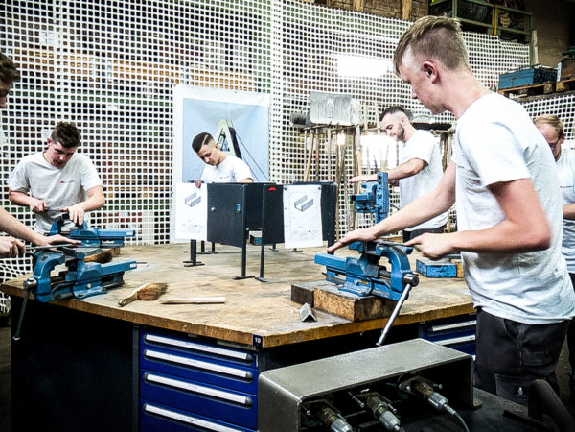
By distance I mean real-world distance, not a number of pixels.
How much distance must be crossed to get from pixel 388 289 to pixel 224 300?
30.5 inches

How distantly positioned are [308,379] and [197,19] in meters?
4.94

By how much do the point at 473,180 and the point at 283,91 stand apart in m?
4.50

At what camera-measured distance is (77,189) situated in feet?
11.5

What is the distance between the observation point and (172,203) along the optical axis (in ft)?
16.2

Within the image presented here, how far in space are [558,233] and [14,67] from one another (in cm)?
222

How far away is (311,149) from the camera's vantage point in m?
5.57

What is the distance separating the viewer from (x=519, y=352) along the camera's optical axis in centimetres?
140

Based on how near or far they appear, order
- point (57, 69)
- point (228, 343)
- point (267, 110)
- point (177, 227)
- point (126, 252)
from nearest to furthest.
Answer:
point (228, 343)
point (177, 227)
point (126, 252)
point (57, 69)
point (267, 110)

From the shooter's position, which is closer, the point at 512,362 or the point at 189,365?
the point at 512,362

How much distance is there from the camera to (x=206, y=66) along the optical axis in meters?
5.12

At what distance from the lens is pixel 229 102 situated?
523cm

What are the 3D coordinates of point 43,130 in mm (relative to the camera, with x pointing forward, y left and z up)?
(4460, 2412, 848)

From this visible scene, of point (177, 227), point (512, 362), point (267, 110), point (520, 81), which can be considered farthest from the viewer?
point (520, 81)

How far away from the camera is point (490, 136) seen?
127cm

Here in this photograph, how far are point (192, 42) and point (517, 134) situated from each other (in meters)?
4.44

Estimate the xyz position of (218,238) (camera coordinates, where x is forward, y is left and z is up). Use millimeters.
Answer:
(2979, 448, -147)

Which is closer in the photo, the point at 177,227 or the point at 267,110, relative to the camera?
the point at 177,227

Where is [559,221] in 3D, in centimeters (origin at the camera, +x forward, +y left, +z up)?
(139, -80, -2)

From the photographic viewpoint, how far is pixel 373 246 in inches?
73.2

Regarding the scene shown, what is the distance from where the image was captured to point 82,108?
180 inches

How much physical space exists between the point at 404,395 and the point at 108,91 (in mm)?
4533

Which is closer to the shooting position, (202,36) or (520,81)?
(202,36)
